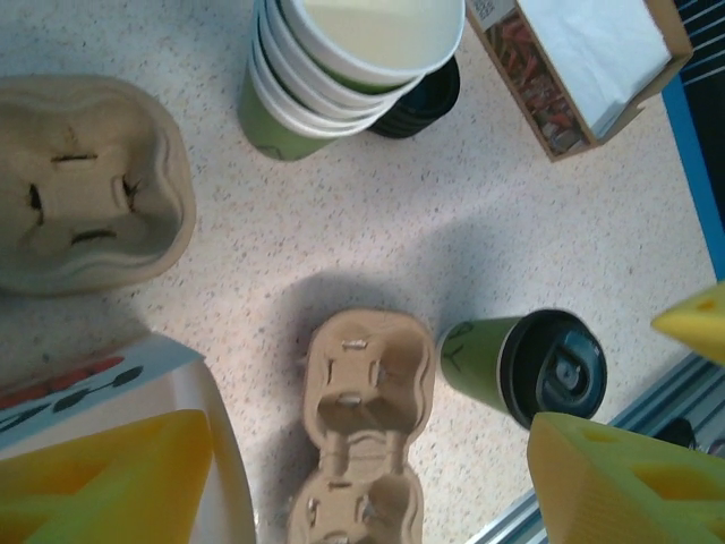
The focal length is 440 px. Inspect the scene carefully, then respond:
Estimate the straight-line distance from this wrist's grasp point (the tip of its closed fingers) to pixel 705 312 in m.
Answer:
0.14

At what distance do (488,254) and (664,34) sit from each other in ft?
1.14

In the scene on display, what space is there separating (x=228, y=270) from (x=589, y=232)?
0.39 metres

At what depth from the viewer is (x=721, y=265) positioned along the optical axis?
1.957 feet

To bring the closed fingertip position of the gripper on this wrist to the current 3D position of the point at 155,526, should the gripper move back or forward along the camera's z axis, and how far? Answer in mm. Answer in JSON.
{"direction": "back", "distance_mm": 20}

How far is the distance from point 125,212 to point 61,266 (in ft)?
0.18

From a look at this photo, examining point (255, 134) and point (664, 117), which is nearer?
point (255, 134)

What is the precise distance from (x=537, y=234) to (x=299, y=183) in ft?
0.84

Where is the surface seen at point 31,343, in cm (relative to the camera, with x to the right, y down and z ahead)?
(-20.7, 4.5, 27.2)

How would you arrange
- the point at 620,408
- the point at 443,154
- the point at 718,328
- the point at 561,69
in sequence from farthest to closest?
the point at 620,408
the point at 561,69
the point at 443,154
the point at 718,328

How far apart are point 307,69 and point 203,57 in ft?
0.58

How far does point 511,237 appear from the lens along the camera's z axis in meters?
0.44

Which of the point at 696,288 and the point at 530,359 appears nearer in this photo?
the point at 530,359

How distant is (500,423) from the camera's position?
1.377 ft

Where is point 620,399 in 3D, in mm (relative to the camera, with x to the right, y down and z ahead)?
(290, 144, 492)

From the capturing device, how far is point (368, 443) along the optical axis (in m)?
0.32

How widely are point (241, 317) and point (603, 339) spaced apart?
0.39 metres

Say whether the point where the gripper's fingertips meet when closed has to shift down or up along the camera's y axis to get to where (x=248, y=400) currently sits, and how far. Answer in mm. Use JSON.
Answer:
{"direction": "down", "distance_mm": 61}

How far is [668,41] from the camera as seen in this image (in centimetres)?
50.1

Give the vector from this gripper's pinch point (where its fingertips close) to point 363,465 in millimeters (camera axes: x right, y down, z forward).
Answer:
(-1, 104, 220)

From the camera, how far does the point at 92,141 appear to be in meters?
0.24

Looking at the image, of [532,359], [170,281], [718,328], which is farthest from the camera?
[170,281]

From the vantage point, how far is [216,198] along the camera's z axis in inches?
12.75

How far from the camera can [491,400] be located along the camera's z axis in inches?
12.53

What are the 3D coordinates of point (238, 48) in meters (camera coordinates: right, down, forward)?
(-0.096, -0.172, 0.337)

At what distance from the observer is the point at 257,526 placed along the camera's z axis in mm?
322

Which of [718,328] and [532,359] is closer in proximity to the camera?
[718,328]
